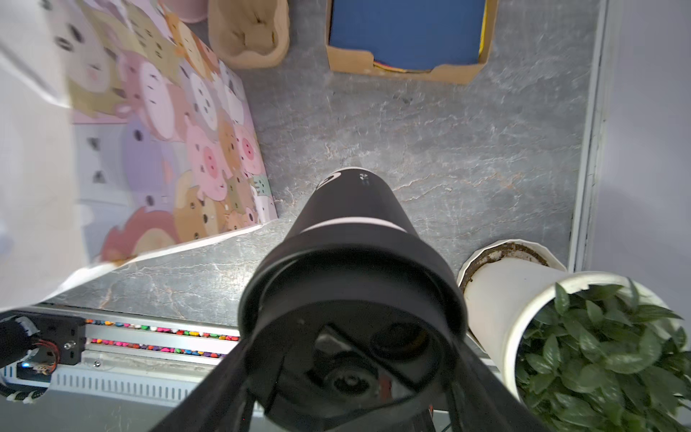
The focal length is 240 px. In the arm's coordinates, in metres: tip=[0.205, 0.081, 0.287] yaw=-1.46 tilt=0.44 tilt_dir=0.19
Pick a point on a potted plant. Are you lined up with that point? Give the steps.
Potted plant: at (560, 317)
Where the gripper would land: (353, 237)
Gap right in the image ≈ 0.197 m
Gap up in the image ≈ -0.053 m
Image right, in the arm's axes = (cos(yaw), sin(yaw)) = (cos(-1.46), sin(-1.46)) = (0.111, -0.994)
Image up, in the arm's axes = (-sin(yaw), cos(yaw)) = (0.994, 0.111)
Move = gap right × image right + gap up × image up = 0.197 × (0.111, -0.994) + (-0.053) × (0.994, 0.111) = (-0.031, -0.202) m
Target = tip + move = (0.205, 0.081) + (-0.031, -0.202) = (0.174, -0.121) m
Distance to move = √((-0.031)² + (-0.202)²) = 0.204 m
Lined up (within 0.02 m)? 0.204 ≥ 0.02, so no
